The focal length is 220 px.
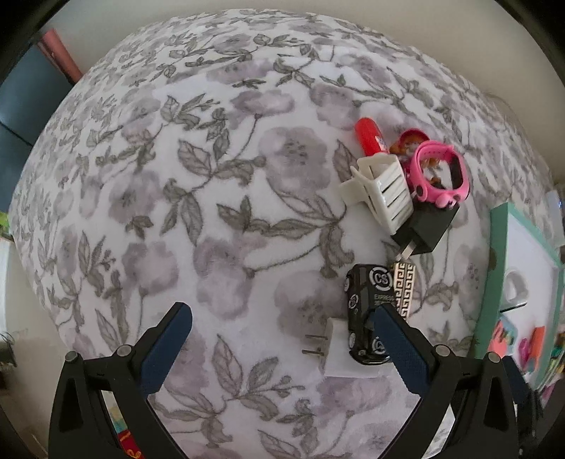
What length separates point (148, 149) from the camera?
0.18 metres

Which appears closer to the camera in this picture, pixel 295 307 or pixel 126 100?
pixel 295 307

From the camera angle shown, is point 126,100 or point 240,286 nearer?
point 240,286

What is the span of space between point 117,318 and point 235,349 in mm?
122

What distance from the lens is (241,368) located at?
14.7 cm

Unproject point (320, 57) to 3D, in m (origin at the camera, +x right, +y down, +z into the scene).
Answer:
(0.051, -0.241, 0.203)

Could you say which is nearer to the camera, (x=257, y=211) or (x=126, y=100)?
(x=257, y=211)

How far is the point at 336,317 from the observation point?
0.503 feet

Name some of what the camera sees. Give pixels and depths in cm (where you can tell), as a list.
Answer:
- black charger (424, 230): 12.6 cm
- gold patterned lighter (404, 290): 14.1 cm
- black toy car (367, 304): 11.9 cm
- floral blanket (219, 198): 17.2 cm
- pink watch (438, 170)
- white plug (337, 350): 12.5 cm

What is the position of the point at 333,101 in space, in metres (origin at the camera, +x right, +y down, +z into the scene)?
(0.053, -0.144, 0.183)

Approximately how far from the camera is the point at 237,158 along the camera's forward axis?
0.583 feet

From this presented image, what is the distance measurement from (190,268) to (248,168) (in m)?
0.10

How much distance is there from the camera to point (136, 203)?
0.567 feet

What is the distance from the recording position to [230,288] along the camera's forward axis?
0.16 meters

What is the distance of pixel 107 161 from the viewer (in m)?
0.18

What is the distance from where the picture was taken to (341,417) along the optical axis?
136 mm

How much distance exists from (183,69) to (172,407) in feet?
1.33

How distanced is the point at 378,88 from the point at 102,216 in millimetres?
345
